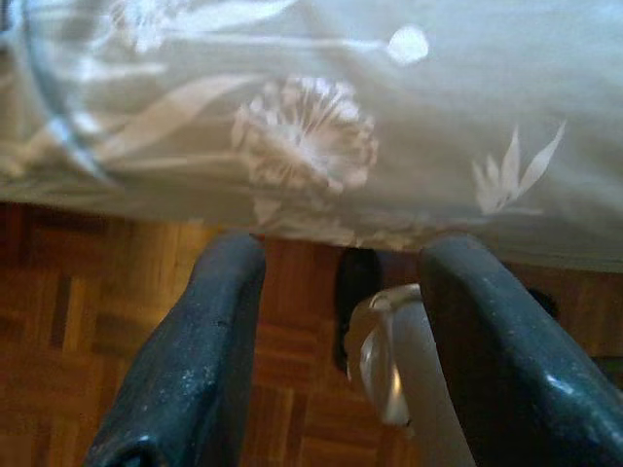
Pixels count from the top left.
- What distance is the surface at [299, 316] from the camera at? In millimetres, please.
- Close to 673 millimetres.
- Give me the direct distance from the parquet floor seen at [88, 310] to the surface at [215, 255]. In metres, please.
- It comes to 0.720 metres.
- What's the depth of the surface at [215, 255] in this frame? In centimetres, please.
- That's 8.8 centimetres.
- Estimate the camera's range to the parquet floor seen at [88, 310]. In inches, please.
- 27.1 inches.
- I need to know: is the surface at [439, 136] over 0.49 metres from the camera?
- No.
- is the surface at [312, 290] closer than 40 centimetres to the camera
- No.
